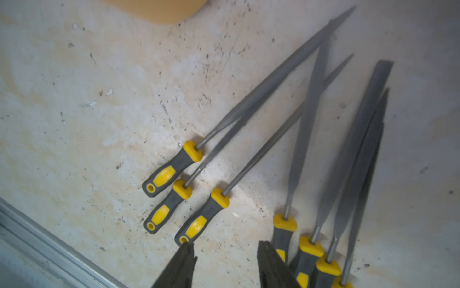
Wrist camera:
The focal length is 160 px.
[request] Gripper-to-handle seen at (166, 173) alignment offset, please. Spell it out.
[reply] forty-nine millimetres to the left / fourteen millimetres up
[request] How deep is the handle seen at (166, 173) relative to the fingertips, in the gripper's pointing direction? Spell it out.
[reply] forty-six millimetres
